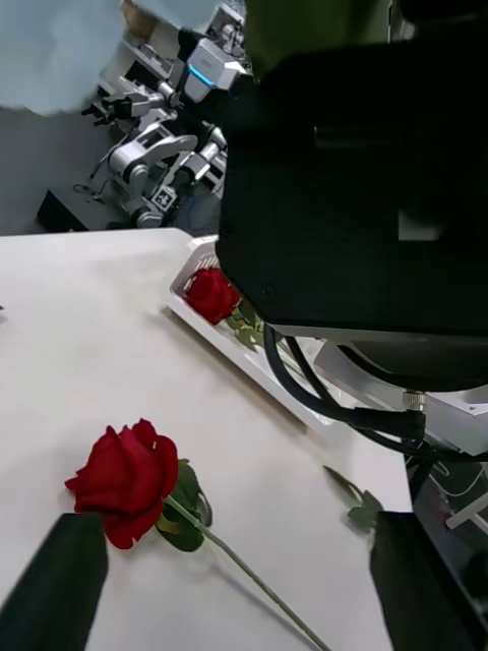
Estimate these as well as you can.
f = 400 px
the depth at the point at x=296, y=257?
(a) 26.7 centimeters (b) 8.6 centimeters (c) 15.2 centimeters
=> b
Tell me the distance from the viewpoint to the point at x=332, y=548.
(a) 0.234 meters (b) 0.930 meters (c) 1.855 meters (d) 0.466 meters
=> d
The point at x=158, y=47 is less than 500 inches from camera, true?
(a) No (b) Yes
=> b
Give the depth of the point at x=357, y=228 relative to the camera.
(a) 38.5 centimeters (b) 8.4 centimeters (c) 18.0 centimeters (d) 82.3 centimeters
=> b
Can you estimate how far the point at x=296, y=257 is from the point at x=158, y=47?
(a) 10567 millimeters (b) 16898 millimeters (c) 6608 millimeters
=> c
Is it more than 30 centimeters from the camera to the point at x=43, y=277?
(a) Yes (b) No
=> a
